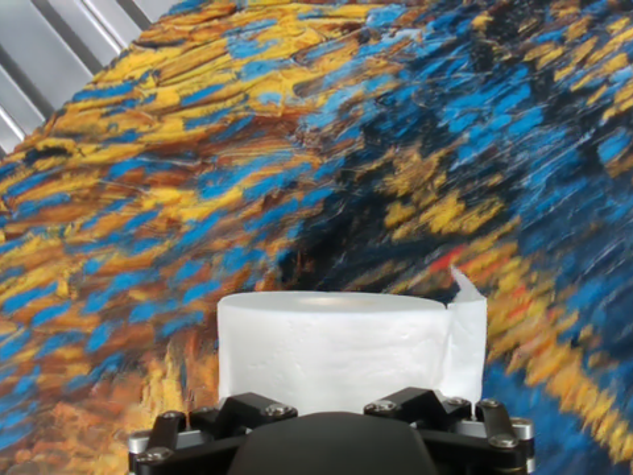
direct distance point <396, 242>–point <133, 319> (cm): 17
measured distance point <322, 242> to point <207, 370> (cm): 11
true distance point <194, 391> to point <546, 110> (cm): 28
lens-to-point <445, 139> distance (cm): 36
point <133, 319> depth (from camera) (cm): 37
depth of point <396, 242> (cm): 36
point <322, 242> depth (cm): 37
